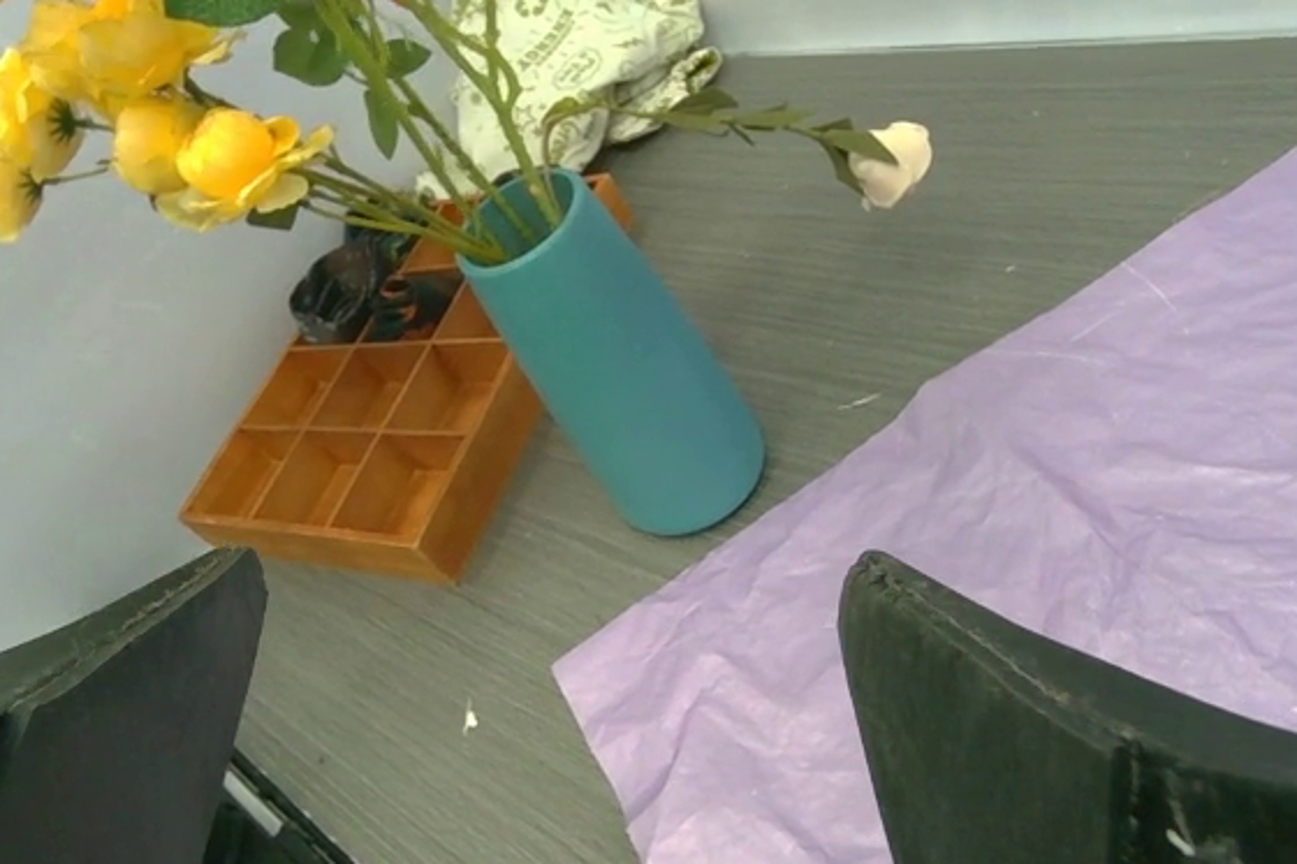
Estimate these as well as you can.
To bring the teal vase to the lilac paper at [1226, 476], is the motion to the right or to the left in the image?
Right.
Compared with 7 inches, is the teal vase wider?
No.
